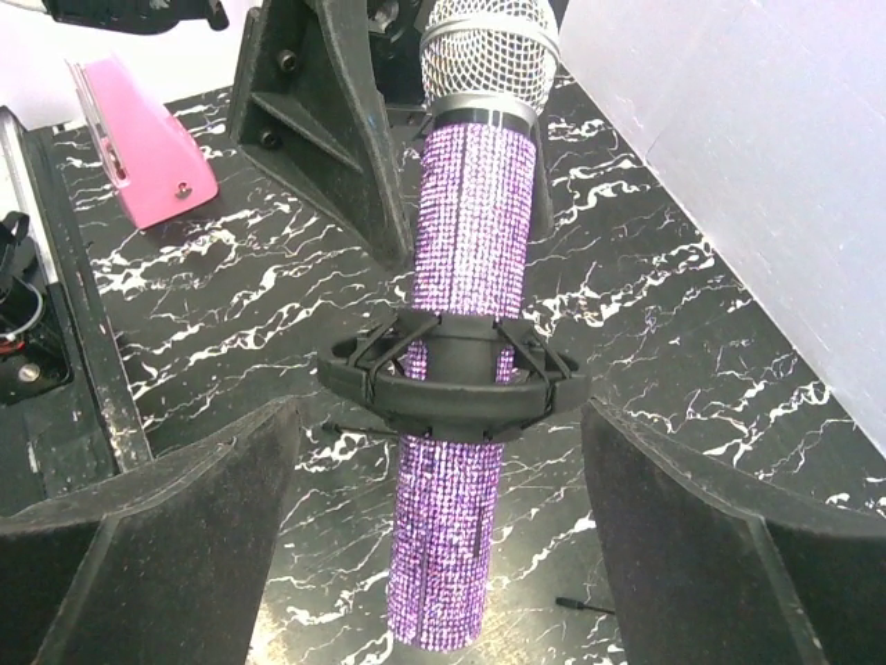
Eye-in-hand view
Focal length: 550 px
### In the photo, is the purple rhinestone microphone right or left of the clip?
right

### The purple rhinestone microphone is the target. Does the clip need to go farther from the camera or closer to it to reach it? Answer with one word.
closer

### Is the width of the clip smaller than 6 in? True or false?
true

